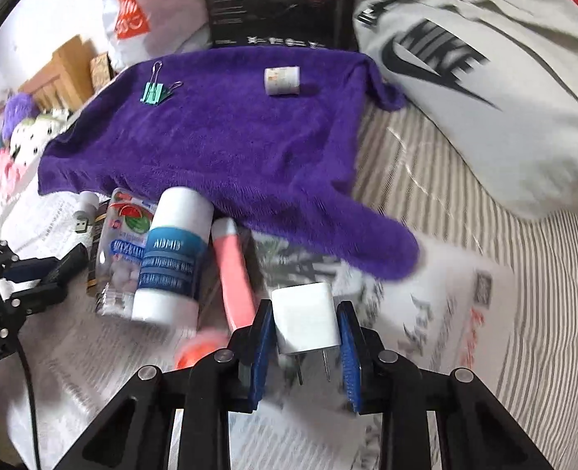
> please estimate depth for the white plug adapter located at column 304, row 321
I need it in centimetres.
9.6 cm
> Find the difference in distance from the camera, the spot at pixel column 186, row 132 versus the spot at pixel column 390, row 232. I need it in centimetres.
9.0 cm
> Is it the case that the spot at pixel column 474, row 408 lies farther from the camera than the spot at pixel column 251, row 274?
no
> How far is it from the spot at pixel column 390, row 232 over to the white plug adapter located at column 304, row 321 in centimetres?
5.9 cm
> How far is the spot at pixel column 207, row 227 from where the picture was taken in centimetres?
13.8 cm
